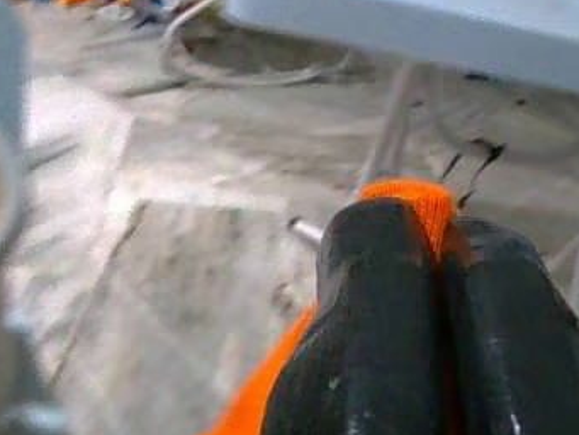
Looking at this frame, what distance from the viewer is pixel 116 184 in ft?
4.841

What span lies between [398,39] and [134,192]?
40.82 inches

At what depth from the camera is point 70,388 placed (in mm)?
1068

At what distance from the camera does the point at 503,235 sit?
3.10 inches

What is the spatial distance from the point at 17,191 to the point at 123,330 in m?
0.698

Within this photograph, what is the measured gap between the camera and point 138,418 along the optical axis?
3.410 feet

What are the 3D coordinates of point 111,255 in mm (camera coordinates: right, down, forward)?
(-318, 69, 1305)

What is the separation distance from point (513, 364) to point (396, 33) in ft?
1.527

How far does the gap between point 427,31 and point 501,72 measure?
65mm

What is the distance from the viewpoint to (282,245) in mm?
1387

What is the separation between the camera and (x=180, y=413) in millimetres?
1051

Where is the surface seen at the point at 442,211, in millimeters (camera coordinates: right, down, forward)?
(21, -1, 92)

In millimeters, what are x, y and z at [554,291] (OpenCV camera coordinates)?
(28, 8, 70)

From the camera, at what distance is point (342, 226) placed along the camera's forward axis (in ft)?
0.286

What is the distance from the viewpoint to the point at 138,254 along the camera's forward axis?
131.4 cm

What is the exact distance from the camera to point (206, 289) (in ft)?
4.135
